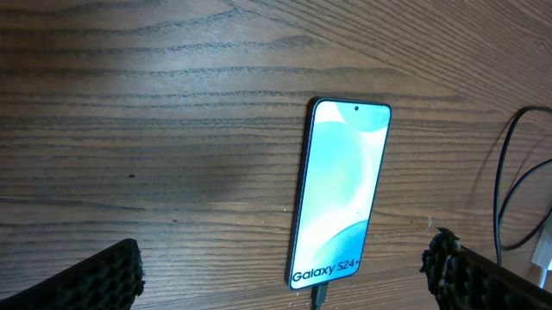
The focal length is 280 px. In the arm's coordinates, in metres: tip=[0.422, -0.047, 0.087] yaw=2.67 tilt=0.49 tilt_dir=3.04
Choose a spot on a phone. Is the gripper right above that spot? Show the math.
Phone: pixel (348, 123)
Spot straight below the gripper: (207, 170)
Offset right in the image: about 0.101 m
Offset up in the image: about 0.025 m
Image right, in the arm's axes = (cos(yaw), sin(yaw)) = (cos(2.67), sin(2.67)) = (-0.891, 0.454)
Image up, in the arm's axes = (-sin(yaw), cos(yaw)) = (-0.454, -0.891)
Move = offset right * image right + offset up * image up = 0.101 * (-0.891, 0.454) + 0.025 * (-0.454, -0.891) = (-0.101, 0.024) m
Goal = tip + move = (0.422, -0.047) + (-0.101, 0.024) = (0.321, -0.023) m
Distance to move = sqrt((-0.101)^2 + 0.024^2) = 0.104 m
Lined up (within 0.02 m)? 0.104 >= 0.02, so no
